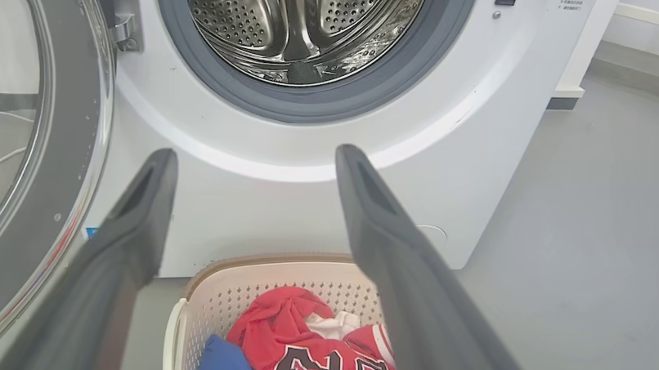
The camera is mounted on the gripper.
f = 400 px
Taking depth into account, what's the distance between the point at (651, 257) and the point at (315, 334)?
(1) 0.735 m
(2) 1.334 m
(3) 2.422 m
(1) 0.735 m
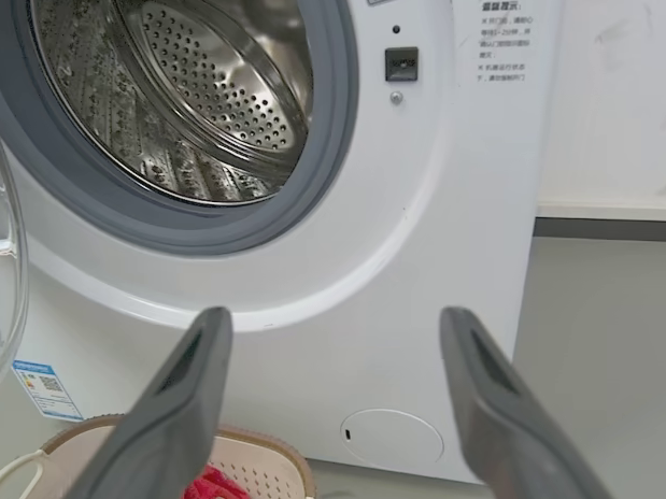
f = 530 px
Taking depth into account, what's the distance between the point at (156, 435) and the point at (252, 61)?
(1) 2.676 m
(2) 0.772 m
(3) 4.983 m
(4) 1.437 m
(2) 0.772 m
